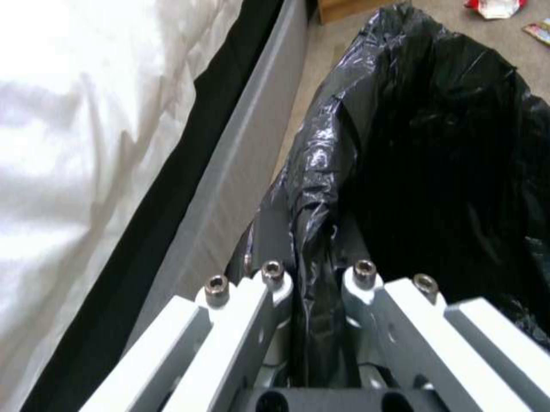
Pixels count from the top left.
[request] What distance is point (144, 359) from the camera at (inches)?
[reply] 2.7in
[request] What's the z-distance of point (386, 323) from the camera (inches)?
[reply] 3.2in
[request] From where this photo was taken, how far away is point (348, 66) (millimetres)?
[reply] 135mm
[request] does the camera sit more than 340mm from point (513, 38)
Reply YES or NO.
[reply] YES
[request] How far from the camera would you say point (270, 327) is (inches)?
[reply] 3.5in
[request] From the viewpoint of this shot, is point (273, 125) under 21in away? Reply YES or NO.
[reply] NO
